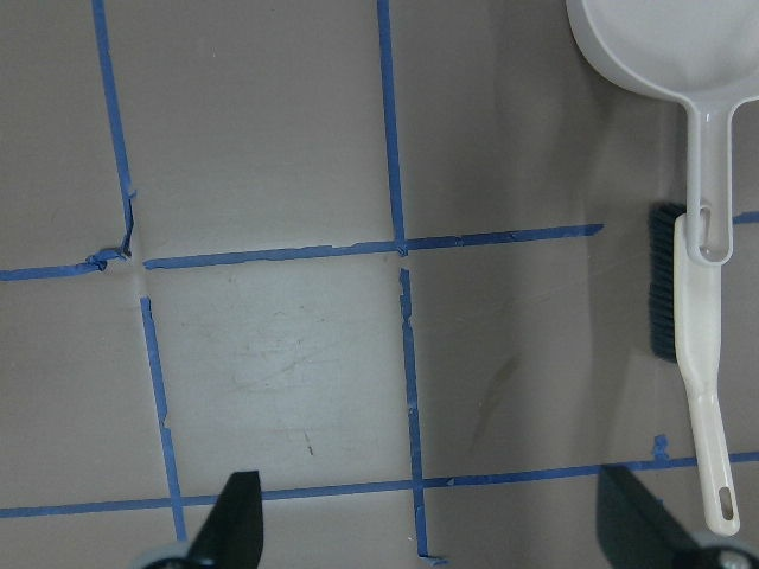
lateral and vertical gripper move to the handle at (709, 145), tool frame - 23.6 cm to the right; 13.5 cm up
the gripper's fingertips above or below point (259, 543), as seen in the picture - above
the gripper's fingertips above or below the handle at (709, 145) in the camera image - below
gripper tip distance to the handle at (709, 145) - 39.0 cm
